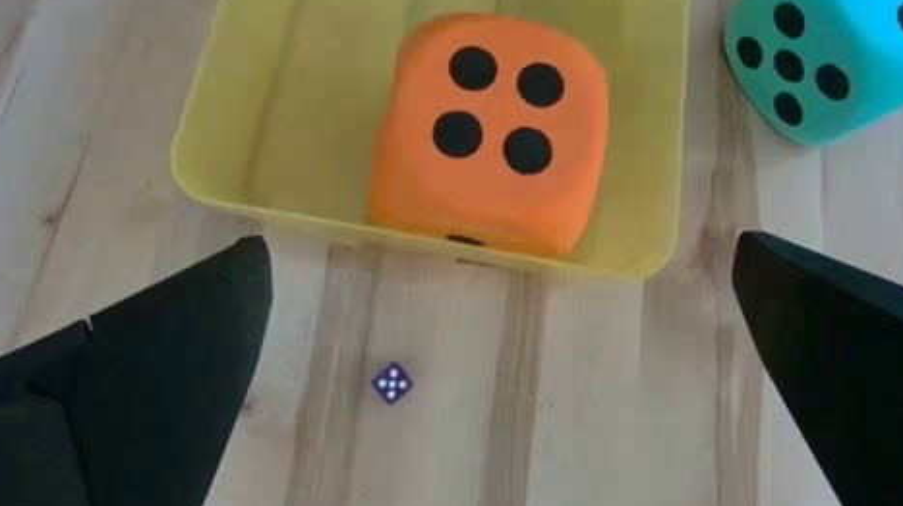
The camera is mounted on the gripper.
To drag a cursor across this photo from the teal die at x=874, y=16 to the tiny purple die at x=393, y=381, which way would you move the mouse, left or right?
left
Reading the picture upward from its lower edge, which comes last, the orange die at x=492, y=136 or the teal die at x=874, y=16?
the teal die
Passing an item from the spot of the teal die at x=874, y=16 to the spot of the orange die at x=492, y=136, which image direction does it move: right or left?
left
